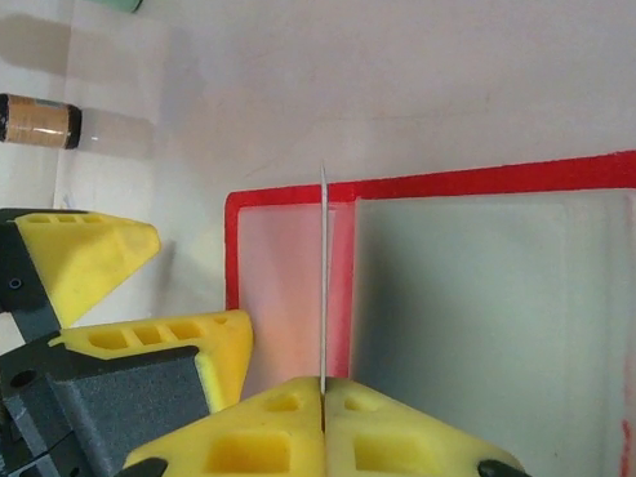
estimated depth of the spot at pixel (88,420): 13.0 cm
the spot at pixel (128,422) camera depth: 13.7 cm
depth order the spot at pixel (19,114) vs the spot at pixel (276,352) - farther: the spot at pixel (19,114)
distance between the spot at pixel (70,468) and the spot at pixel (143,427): 2.1 cm
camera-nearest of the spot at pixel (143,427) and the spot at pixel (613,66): the spot at pixel (613,66)
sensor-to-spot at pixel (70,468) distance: 13.6 cm
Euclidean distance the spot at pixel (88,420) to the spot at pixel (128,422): 1.1 cm
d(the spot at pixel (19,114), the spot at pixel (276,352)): 39.0 cm
